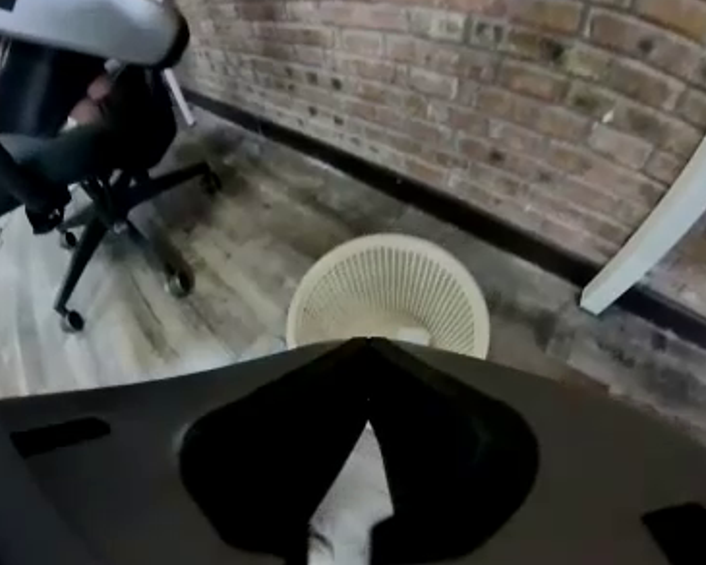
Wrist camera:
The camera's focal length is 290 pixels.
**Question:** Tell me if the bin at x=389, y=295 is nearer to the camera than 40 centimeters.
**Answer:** no

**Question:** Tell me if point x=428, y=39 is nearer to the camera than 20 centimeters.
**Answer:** no

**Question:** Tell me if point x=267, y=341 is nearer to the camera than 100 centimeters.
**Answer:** yes

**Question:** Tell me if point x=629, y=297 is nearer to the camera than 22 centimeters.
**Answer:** no

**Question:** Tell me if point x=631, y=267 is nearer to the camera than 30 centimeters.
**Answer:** no

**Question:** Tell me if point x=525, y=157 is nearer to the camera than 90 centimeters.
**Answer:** yes

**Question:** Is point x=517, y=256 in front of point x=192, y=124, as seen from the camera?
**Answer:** yes

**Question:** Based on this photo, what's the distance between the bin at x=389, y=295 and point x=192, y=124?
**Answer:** about 129.5 centimeters

